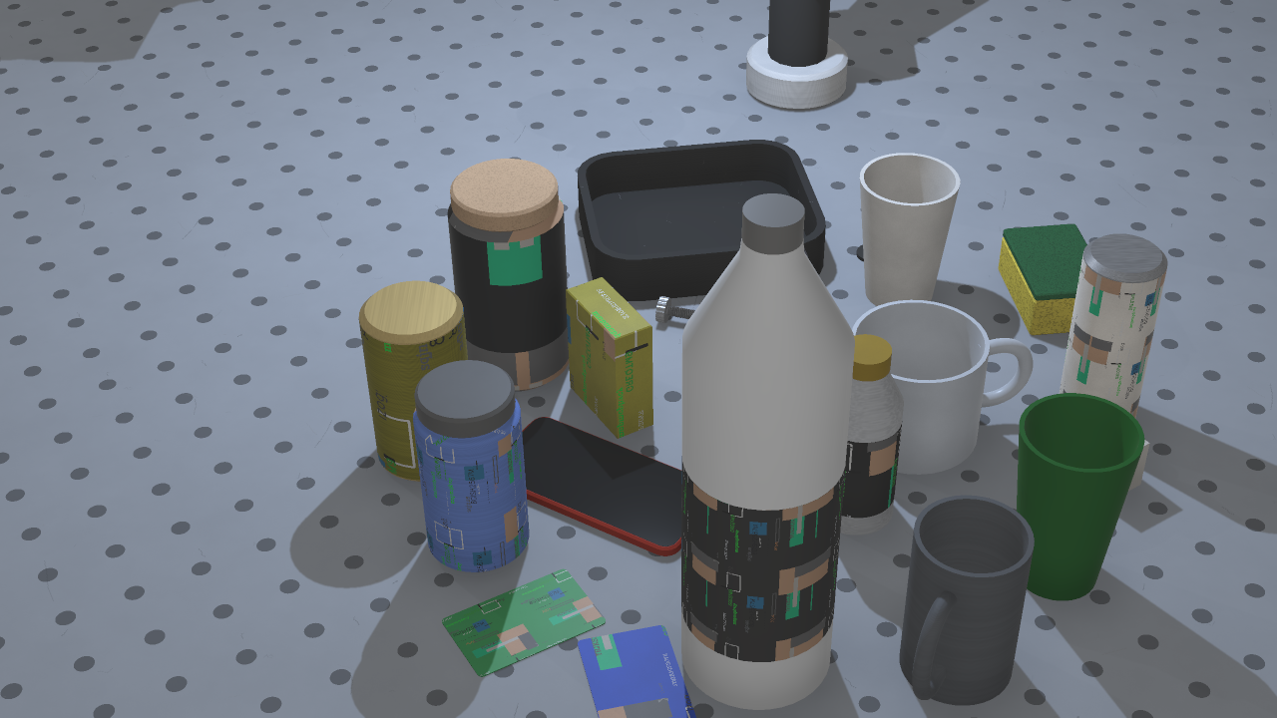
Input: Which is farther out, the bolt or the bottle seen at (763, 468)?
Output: The bolt.
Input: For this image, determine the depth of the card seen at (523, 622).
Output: Roughly 41.4in.
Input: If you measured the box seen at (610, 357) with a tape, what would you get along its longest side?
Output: Roughly 4.1in.
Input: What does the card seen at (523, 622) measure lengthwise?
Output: Roughly 3.3in.
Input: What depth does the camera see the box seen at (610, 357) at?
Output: Roughly 45.3in.
